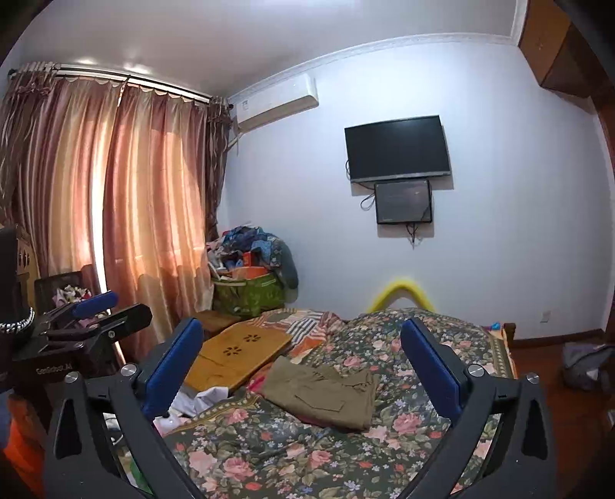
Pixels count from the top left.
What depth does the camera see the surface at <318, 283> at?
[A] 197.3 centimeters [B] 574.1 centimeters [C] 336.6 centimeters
A

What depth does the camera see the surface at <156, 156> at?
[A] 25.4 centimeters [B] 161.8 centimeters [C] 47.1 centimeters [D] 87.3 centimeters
B

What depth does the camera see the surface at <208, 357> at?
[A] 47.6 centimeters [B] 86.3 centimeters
B

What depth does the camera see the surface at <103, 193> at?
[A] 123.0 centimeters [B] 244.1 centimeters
A

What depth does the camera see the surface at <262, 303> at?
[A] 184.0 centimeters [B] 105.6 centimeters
A

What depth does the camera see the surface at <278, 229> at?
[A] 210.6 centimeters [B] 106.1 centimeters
A

